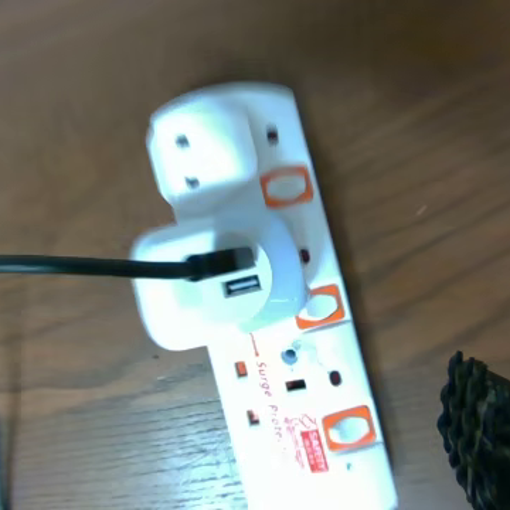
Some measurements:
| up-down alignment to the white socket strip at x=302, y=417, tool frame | down: 8 centimetres |
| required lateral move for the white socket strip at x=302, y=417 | right |
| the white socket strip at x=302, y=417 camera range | 20 centimetres |
